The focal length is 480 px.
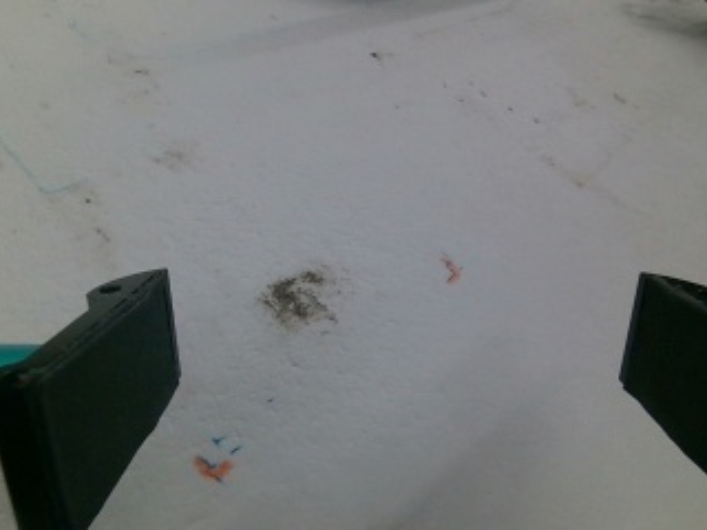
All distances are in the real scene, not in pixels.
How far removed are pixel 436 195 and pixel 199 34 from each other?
0.145 m

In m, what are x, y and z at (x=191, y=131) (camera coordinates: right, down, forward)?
(-0.065, -0.053, 0.191)

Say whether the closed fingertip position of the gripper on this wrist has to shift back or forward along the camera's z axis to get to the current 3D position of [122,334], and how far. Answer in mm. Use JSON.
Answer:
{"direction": "back", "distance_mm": 39}

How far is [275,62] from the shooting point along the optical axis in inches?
9.22

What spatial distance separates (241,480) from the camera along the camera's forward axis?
11.6cm

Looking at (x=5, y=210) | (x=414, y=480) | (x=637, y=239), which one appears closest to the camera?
(x=414, y=480)

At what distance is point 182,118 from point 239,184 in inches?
1.71

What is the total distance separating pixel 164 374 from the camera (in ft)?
0.295

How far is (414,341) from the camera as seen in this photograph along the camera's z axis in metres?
0.152

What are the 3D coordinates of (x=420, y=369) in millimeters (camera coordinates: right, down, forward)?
(20, 32, 146)

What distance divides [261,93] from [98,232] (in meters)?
0.102

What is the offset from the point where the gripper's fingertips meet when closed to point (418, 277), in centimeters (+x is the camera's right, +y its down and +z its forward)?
(1.4, -0.3, 5.5)

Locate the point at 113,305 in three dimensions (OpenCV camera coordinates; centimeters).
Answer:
(-3.8, 0.7, 7.7)

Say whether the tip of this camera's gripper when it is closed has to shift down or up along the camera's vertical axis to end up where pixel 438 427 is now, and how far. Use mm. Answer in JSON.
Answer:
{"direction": "down", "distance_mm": 38}

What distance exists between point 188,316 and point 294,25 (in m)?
0.191

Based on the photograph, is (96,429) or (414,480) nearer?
(96,429)

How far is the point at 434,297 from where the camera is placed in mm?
165

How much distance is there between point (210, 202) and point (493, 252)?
0.107m

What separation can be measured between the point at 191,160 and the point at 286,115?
0.050 meters

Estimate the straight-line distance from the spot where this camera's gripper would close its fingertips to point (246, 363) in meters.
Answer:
0.049

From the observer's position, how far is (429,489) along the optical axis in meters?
0.125

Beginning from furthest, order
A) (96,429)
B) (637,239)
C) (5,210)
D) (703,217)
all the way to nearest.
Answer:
(703,217) > (637,239) > (5,210) > (96,429)

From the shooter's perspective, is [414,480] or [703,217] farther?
[703,217]

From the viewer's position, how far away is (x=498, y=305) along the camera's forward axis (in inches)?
6.62

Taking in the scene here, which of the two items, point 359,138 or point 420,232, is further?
point 359,138

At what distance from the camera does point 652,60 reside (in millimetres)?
334

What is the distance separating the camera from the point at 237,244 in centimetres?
16.1
